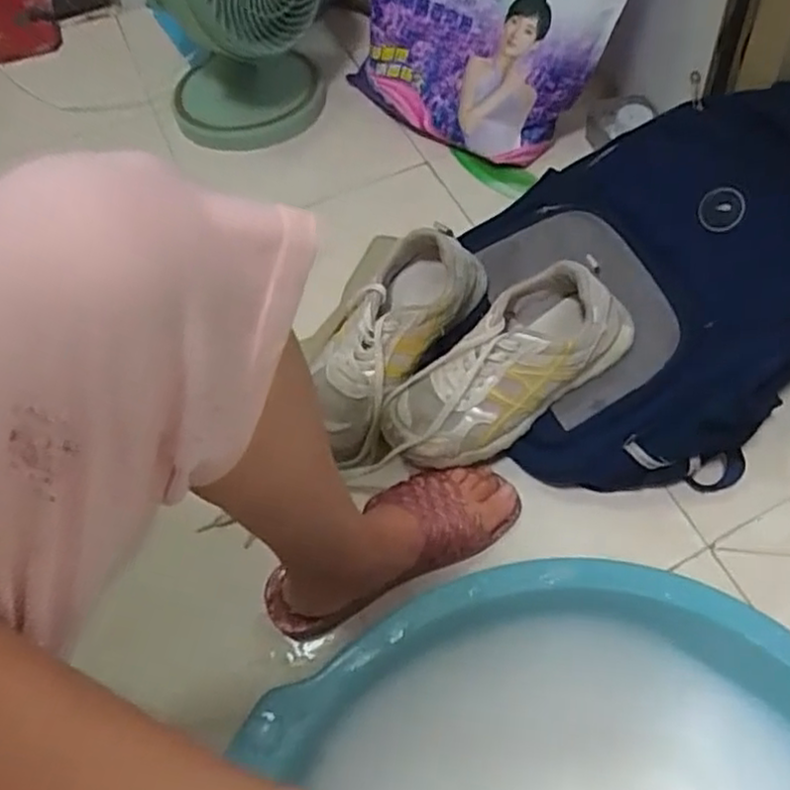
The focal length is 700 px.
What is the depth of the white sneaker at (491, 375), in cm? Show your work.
Edges: (394, 453), (606, 286)
Real size across the line of sight ≈ 25.3 cm
Size in pixels = √((606 − 394)² + (453 − 286)²) = 270 px
Depth = focal length × real size ÷ size in pixels = 700 × 25.3 ÷ 270 = 65.6 cm
